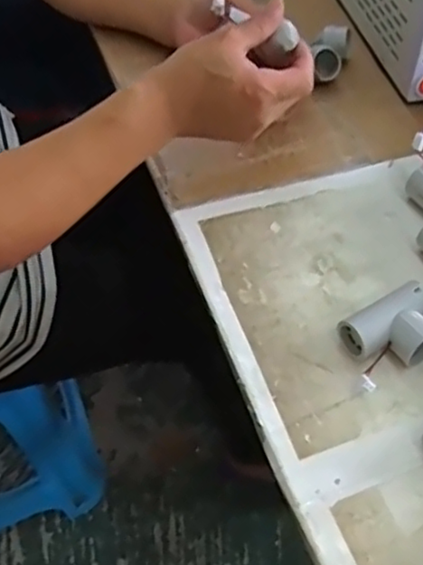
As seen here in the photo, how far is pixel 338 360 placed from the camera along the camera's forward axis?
47.6 cm

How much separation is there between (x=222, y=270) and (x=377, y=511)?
0.23 m

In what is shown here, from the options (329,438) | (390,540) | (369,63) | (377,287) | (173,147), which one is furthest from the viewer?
(369,63)

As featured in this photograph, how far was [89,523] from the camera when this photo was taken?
1140 millimetres

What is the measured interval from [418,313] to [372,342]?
41 mm

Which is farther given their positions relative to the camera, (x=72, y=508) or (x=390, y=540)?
(x=72, y=508)

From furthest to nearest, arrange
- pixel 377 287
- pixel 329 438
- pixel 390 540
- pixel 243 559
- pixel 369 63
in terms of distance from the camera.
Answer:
pixel 243 559, pixel 369 63, pixel 377 287, pixel 329 438, pixel 390 540

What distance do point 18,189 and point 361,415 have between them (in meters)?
0.31

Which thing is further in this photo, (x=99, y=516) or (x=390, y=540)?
(x=99, y=516)

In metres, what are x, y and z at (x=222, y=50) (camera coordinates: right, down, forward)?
(0.011, -0.183, 0.533)

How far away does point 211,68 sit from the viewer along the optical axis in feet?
1.75

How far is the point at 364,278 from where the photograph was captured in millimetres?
530

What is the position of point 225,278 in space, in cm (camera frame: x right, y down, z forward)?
(1.3, -0.2, 53.2)

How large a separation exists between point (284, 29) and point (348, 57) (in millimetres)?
175

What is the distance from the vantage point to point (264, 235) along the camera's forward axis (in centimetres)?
56.5

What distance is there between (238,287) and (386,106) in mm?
285

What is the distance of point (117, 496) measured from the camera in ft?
3.85

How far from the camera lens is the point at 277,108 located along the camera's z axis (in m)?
0.56

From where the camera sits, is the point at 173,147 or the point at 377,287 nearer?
the point at 377,287

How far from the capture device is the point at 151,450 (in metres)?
1.24

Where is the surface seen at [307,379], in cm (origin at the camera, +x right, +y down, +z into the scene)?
(7.2, 7.3, 46.6)

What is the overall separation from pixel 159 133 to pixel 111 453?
2.738 feet

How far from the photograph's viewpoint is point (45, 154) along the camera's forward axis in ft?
1.72
